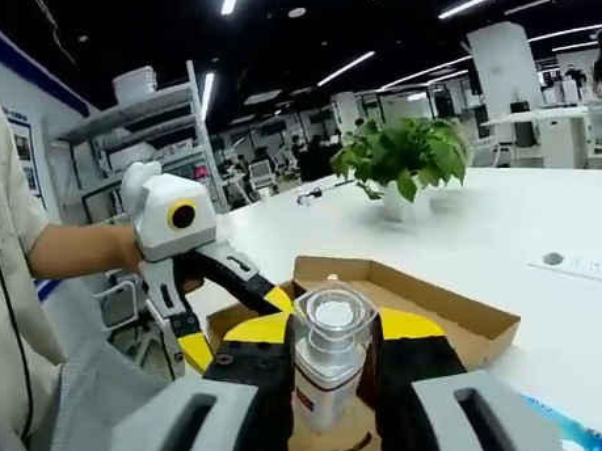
Depth to the surface at (x=504, y=37), please. Tell me briefly. The distance between the lens and the surface at (x=504, y=37) is 323 cm.
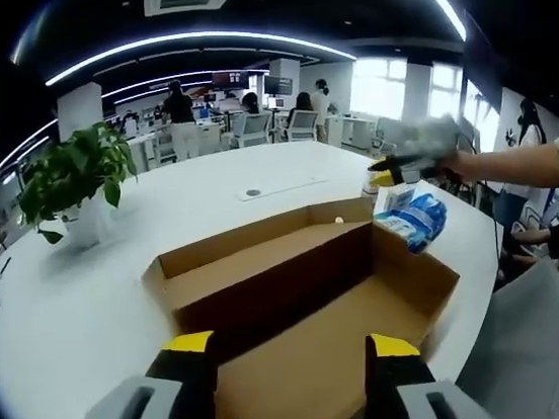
Depth to the surface at (x=166, y=144), please. Tell me briefly. The distance between the lens and the surface at (x=166, y=144) is 263 cm.
